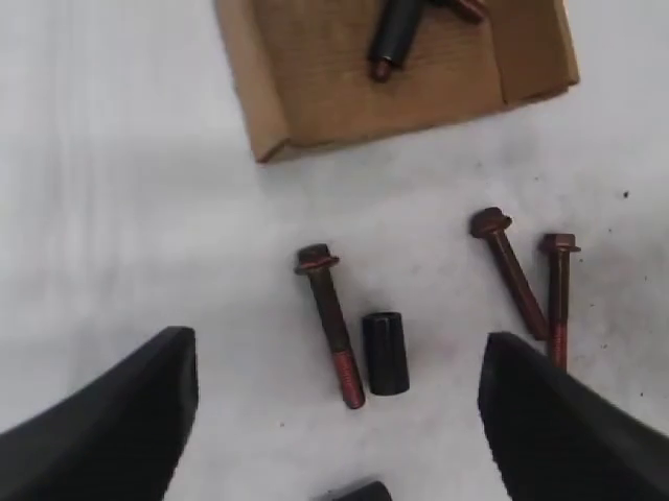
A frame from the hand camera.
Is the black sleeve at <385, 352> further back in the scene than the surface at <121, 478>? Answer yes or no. yes
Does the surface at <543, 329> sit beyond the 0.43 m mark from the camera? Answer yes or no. no
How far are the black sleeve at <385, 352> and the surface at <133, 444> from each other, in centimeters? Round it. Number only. 15
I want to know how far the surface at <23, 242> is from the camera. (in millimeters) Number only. 191
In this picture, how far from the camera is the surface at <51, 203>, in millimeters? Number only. 195
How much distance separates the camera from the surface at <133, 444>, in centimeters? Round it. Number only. 9
